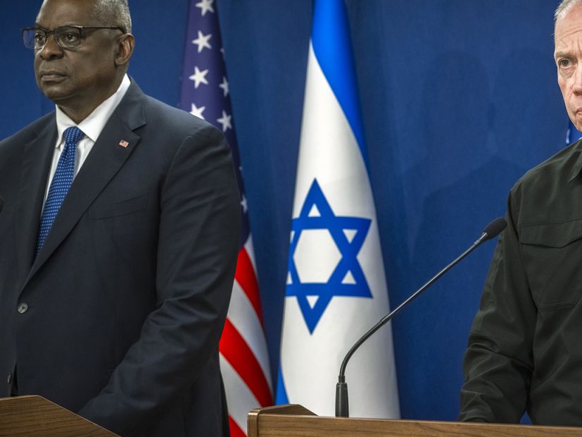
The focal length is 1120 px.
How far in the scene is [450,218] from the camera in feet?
14.0

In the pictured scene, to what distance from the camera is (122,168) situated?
2799 millimetres

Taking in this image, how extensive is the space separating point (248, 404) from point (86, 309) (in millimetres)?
1551

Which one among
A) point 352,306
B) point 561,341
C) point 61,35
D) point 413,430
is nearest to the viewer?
point 413,430

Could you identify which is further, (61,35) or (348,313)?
(348,313)

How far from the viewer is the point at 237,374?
4.13 m

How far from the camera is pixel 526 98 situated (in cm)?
417

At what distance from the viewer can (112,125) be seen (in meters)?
2.86

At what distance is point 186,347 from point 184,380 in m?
0.08

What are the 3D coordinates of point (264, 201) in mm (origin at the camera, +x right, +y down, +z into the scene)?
(-108, -70, 4553)

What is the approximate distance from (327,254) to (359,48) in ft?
3.04

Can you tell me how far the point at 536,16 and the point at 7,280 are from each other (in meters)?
2.29

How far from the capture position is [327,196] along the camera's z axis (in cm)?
400

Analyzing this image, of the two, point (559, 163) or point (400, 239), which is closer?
point (559, 163)

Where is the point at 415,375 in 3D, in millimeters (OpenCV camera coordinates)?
(483, 607, 4317)

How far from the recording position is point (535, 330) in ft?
8.06

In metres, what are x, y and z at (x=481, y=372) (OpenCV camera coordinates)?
(0.42, 0.34, 2.42)

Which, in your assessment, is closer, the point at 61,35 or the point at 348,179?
the point at 61,35

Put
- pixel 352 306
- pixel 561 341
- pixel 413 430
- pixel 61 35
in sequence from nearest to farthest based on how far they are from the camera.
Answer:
pixel 413 430, pixel 561 341, pixel 61 35, pixel 352 306

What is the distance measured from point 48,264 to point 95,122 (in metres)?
0.41

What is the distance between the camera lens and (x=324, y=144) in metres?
4.03

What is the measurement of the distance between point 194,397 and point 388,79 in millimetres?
2018

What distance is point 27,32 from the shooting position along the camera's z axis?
3246mm
